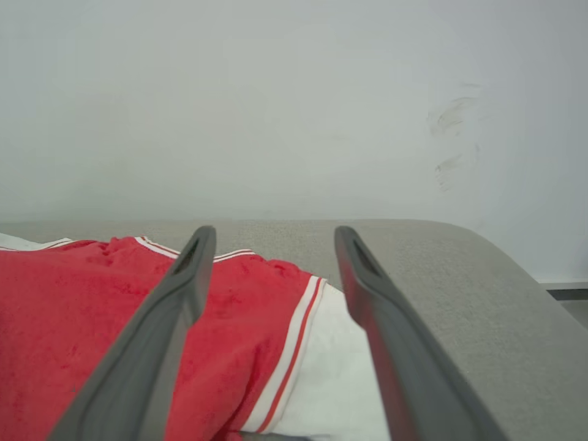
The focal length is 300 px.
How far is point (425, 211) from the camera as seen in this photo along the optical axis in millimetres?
655

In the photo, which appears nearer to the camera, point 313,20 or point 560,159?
point 313,20

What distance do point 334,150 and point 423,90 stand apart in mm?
182

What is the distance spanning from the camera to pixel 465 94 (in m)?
0.538

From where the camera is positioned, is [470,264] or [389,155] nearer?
[470,264]

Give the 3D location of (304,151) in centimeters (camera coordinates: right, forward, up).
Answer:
(2.0, 57.0, 13.2)

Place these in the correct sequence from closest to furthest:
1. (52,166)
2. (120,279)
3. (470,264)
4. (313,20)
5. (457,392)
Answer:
(457,392), (120,279), (470,264), (313,20), (52,166)

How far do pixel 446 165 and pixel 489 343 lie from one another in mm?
422

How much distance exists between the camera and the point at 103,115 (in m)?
0.510

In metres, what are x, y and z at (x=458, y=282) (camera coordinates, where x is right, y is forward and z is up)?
(0.179, 0.337, -0.068)

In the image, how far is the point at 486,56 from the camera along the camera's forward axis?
0.509 metres

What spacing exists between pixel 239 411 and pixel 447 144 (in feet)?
1.883

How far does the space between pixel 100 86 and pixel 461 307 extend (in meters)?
0.623

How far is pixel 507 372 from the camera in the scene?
243mm

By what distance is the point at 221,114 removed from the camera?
1.725ft

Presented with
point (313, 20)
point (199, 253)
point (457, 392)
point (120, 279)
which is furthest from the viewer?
point (313, 20)

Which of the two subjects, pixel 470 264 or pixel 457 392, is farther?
pixel 470 264

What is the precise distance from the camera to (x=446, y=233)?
440 millimetres

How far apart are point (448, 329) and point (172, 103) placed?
523 millimetres

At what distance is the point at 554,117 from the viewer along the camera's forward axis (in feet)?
1.869

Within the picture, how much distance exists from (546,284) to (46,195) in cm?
121.0

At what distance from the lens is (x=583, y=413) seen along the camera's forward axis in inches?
8.70

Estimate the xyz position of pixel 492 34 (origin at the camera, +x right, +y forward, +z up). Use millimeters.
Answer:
(323, 492, 303)
